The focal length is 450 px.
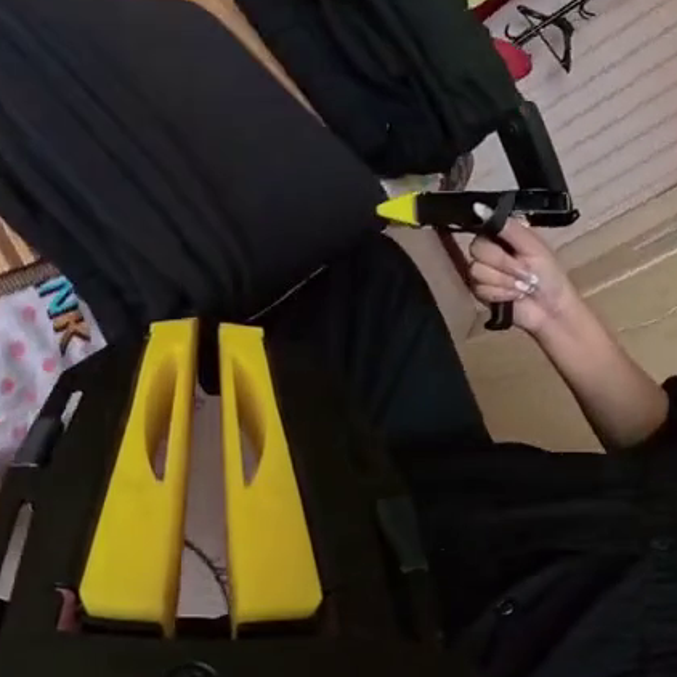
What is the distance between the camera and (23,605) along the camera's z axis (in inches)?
1.91

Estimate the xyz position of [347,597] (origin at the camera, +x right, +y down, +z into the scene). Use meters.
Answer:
(0.003, 0.040, 0.065)

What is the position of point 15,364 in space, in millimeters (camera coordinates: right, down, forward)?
(-194, 16, 227)

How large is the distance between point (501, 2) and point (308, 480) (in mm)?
3248

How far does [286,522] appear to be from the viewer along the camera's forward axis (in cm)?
7.4

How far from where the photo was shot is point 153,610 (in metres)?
0.06

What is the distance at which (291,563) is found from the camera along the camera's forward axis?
68 millimetres

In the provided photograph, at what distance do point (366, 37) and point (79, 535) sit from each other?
842 mm

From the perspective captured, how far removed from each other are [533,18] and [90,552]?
10.832ft

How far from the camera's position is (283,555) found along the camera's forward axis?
0.07 meters

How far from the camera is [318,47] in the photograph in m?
0.73

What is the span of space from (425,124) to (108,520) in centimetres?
80.8

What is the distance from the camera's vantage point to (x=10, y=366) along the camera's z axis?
224mm

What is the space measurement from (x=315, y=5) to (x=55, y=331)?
2.545 ft

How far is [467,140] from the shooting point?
0.73 m

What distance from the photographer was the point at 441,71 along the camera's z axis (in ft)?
2.26

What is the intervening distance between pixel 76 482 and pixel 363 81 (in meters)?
0.82

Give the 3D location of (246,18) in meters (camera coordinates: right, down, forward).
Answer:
(-0.142, -0.618, 0.742)
